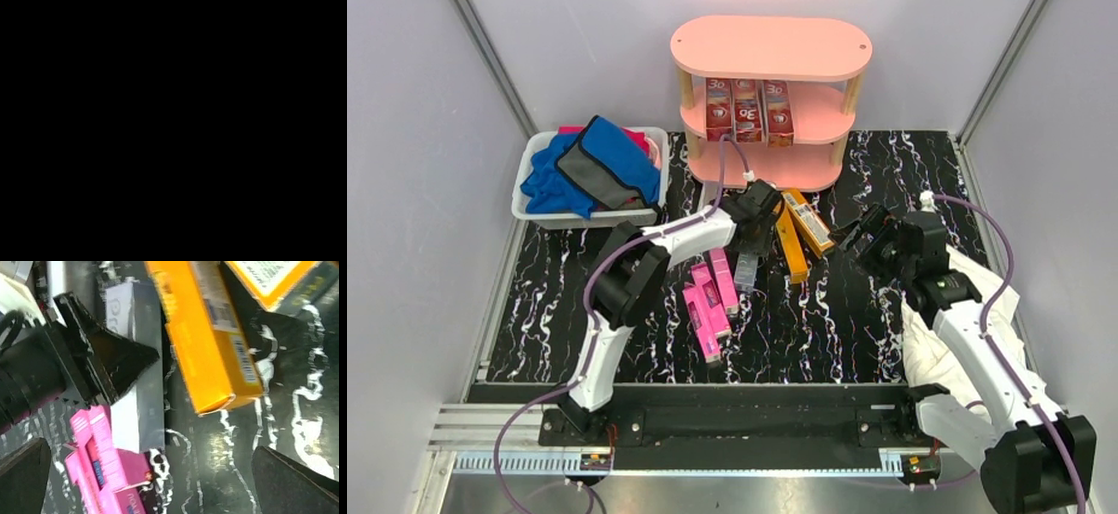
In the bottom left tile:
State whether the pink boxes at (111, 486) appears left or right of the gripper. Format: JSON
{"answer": "left"}
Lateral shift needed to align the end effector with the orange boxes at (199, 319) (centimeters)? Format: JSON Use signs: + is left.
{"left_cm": -4.1}
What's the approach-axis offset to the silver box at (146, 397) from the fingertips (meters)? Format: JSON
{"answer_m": 0.161}
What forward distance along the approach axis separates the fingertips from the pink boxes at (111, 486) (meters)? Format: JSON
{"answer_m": 0.112}
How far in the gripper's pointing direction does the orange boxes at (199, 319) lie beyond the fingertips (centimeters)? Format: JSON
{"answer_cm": 15.9}
